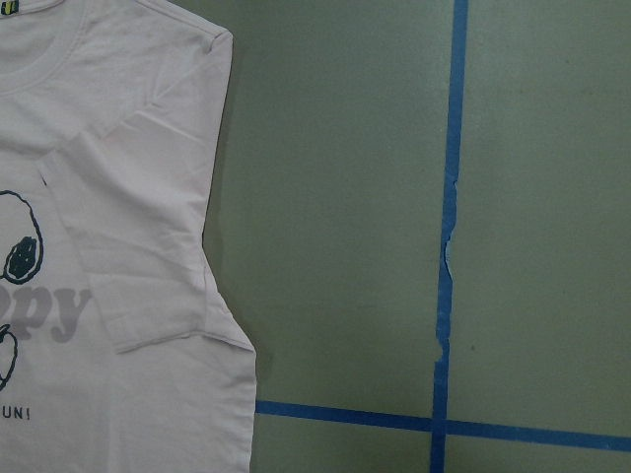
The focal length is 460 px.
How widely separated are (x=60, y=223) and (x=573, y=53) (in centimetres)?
41.8

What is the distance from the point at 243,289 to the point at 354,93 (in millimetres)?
173

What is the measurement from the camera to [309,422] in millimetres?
339

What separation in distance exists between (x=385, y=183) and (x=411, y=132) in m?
0.043

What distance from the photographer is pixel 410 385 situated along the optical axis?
33.0cm

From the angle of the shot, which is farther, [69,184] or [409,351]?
[69,184]

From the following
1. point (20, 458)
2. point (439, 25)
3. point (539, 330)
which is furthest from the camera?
point (20, 458)

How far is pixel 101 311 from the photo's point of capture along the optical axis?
0.366 metres

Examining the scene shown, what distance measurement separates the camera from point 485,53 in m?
0.336

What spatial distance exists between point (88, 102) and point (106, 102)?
1.7 centimetres

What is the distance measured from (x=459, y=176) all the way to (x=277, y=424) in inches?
8.99

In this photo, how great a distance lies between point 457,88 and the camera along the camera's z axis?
0.338m

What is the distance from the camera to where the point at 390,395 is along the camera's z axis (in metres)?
0.331

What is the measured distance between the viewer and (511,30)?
1.098 feet

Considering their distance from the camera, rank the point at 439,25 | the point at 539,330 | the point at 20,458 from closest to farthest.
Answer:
the point at 539,330 < the point at 439,25 < the point at 20,458

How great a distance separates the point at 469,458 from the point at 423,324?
98 mm

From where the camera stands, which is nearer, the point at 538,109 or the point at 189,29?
the point at 538,109

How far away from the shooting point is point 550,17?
331 millimetres

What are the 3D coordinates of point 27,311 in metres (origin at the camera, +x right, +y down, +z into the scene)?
(-0.239, 0.064, 0.376)

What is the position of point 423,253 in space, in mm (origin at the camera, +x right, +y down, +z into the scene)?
(78, 14, 334)

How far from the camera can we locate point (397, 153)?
1.120 feet

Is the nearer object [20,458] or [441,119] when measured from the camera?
[441,119]

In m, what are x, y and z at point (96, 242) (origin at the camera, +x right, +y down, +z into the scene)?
(-0.179, 0.006, 0.371)
